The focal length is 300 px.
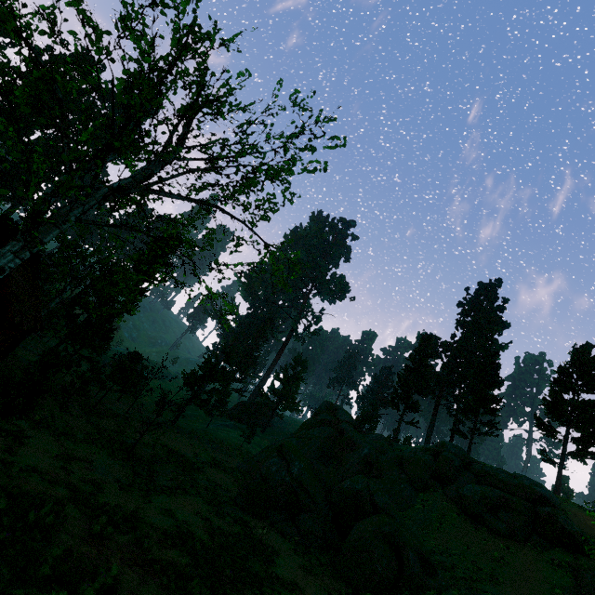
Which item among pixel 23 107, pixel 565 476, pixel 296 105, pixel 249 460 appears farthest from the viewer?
pixel 565 476

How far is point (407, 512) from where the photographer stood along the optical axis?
2486cm

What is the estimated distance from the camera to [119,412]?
34.2 m

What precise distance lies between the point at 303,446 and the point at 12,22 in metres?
34.0

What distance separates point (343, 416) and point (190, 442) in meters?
18.6

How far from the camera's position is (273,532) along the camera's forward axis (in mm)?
18297

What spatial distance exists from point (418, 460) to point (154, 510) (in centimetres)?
2436

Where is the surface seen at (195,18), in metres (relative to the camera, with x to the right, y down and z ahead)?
(-2.78, -7.62, 8.12)

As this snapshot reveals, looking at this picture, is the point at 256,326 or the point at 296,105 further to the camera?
the point at 256,326

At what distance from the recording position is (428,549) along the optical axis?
20.3 m

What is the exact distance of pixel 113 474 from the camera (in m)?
16.1

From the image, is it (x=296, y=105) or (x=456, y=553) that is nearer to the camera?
(x=296, y=105)

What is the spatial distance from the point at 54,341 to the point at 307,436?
51350mm

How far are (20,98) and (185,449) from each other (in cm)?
2892

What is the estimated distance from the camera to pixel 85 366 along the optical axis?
52.1 metres

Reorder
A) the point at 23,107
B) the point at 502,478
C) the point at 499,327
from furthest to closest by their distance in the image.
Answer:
the point at 499,327
the point at 502,478
the point at 23,107

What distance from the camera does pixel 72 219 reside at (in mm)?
9398

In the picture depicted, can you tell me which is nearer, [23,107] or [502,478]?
[23,107]

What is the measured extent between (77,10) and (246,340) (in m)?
64.1

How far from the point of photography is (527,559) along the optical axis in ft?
63.1

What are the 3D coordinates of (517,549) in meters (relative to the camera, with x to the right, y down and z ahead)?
(14.67, 16.84, 19.84)

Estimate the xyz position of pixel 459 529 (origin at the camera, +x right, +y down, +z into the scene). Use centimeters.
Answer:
(1207, 1726, 2214)

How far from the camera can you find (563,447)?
27969mm
